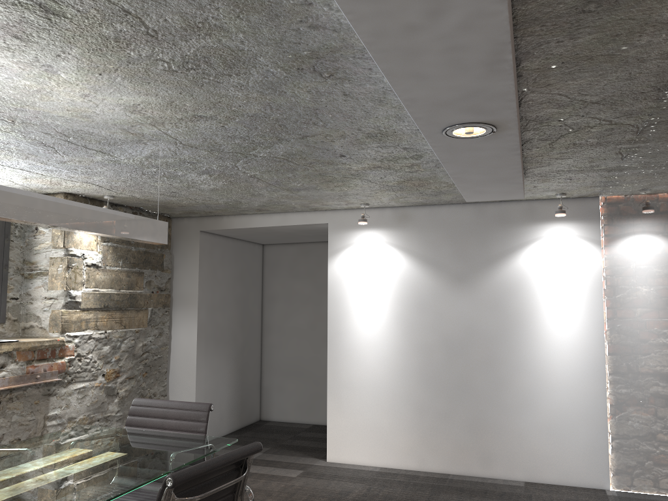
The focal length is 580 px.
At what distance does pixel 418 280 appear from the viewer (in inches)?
188

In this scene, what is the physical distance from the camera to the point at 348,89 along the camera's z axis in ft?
7.24

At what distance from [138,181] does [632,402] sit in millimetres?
3291

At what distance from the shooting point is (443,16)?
1360 millimetres

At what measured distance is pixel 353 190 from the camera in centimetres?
417

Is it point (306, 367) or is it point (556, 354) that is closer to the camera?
point (556, 354)

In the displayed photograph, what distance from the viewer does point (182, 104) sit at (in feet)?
7.79

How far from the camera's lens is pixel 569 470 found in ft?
14.0

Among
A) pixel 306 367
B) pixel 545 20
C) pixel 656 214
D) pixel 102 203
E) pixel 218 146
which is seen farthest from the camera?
pixel 306 367

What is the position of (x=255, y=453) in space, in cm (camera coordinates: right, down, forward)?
(-28, 72, 206)

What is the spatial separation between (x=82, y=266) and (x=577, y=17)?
390cm

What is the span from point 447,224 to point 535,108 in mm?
2354

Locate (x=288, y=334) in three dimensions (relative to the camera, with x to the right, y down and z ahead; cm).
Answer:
(-52, 95, 657)

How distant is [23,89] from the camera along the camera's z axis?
2.22m

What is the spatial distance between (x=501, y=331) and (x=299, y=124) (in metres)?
2.67

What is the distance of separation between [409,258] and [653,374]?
2.43m

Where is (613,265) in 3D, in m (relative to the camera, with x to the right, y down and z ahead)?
(1.80, 0.10, 3.72)

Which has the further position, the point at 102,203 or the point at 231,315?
the point at 231,315

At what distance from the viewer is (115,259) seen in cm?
479

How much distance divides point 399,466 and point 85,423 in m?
2.48

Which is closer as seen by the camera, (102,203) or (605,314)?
(605,314)

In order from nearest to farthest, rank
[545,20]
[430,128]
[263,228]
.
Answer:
[545,20] → [430,128] → [263,228]

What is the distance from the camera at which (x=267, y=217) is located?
17.3 feet
